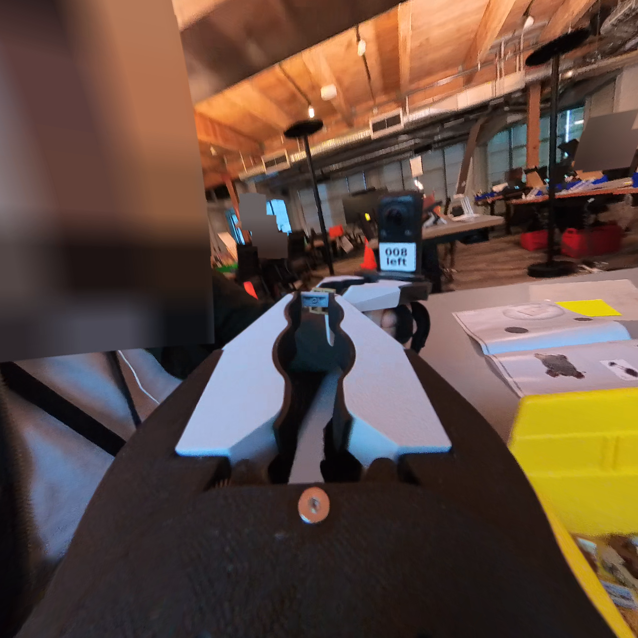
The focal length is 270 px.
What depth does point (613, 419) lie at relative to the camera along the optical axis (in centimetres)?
15.4

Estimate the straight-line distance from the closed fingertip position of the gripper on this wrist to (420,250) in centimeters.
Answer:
18.0

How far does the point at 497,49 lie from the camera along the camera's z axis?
498.3 cm

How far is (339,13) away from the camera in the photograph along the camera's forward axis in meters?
2.255

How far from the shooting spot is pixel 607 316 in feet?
1.374

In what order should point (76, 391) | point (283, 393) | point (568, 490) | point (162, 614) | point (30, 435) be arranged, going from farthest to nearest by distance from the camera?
point (76, 391) → point (30, 435) → point (568, 490) → point (283, 393) → point (162, 614)

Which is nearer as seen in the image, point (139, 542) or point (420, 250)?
point (139, 542)

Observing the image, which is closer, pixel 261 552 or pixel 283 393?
pixel 261 552

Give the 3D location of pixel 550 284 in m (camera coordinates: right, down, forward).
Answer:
(0.523, -0.078, 0.604)

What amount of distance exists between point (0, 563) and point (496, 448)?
353mm

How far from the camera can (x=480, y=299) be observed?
0.614 meters

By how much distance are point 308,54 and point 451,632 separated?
195.35 inches

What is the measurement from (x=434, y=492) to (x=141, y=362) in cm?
37.1

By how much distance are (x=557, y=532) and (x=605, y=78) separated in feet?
27.052

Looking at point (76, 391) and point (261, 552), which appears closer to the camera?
point (261, 552)

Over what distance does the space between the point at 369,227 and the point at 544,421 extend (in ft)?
7.229

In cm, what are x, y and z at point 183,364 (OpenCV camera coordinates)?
(-18.6, 6.2, 36.8)

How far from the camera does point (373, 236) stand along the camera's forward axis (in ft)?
6.948

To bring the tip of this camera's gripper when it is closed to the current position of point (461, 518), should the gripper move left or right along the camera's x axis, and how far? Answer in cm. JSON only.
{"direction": "right", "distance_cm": 2.7}

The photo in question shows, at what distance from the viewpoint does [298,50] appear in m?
2.578

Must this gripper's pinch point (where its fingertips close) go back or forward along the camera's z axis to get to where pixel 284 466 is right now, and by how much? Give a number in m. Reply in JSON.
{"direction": "forward", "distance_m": 0.132}

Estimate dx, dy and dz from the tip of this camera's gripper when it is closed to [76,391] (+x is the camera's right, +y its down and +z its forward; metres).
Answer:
(-0.247, 0.088, 0.122)

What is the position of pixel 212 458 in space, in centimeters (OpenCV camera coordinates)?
(-2.5, 3.2, 6.2)

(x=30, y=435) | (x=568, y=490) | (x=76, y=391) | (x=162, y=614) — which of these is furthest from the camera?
(x=76, y=391)

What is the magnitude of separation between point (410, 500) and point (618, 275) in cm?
80.7

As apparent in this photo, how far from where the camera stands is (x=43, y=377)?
25.7 centimetres

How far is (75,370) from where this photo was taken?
0.277 m
